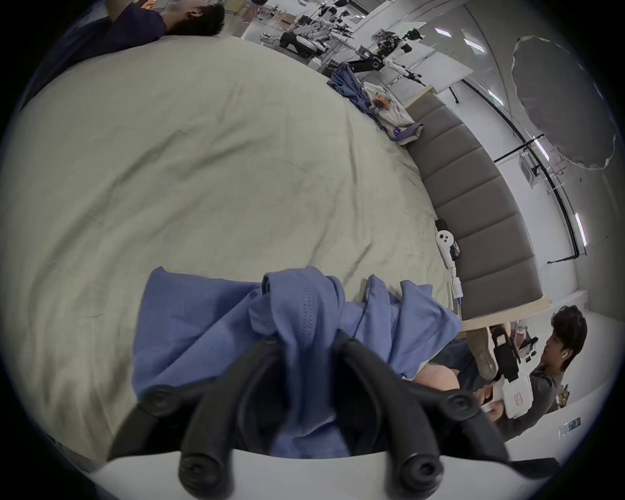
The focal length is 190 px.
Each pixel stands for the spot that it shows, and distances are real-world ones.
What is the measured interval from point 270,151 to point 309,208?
0.10 metres

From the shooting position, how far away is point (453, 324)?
0.667 ft

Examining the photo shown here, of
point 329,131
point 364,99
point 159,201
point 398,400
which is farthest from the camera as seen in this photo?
point 364,99

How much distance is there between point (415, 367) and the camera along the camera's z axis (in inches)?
7.36

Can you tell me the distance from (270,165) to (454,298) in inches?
26.11

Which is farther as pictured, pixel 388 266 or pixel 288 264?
pixel 388 266

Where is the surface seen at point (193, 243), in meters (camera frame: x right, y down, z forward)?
(-0.103, -0.007, 0.139)

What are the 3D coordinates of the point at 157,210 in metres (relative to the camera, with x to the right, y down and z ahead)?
(-0.138, -0.036, 0.124)

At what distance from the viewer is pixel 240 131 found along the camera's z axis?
8.23 inches

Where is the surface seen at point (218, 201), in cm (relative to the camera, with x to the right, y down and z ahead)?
(-9.3, -5.0, 16.5)

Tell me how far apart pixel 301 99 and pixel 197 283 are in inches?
18.22

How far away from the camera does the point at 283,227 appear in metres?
0.20

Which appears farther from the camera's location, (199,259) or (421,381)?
(421,381)

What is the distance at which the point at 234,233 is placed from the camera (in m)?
0.17

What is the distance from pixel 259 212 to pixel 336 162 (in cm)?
20.6

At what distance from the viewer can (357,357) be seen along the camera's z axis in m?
0.07

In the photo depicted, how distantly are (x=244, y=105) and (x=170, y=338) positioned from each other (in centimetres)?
33.2

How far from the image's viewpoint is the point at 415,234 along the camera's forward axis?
432mm

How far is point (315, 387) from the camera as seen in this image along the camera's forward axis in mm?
82

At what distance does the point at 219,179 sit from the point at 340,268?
17.7 centimetres

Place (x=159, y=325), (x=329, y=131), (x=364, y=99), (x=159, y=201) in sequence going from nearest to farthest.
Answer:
(x=159, y=325), (x=159, y=201), (x=329, y=131), (x=364, y=99)

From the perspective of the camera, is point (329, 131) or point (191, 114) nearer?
point (191, 114)

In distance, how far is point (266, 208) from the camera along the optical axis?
19.6 cm
